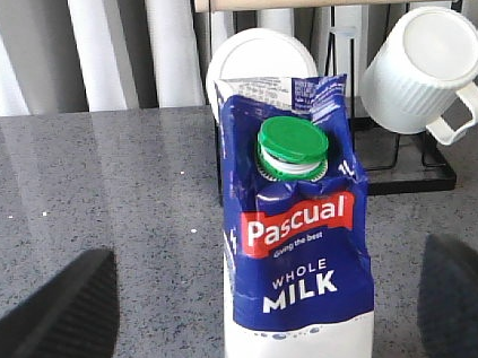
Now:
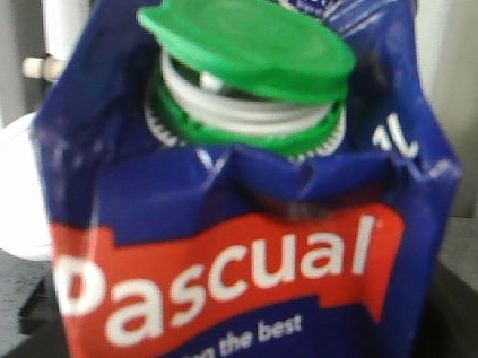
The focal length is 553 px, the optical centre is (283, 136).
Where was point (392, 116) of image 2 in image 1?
moved
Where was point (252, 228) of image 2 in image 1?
moved
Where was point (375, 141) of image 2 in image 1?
moved
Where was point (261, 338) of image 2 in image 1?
moved
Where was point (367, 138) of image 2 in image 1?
moved
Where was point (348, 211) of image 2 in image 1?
moved
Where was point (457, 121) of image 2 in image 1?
out of view
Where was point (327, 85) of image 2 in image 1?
moved
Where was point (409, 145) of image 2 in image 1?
moved
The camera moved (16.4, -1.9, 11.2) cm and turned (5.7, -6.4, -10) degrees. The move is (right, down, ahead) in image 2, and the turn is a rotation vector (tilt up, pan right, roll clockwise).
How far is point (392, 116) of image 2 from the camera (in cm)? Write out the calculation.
Same point in image 1: it moved, so can't triangulate
Depth by eye ≈ 7.5 cm
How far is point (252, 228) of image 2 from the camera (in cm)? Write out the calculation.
Same point in image 1: it moved, so can't triangulate
Depth by eye ≈ 6.8 cm
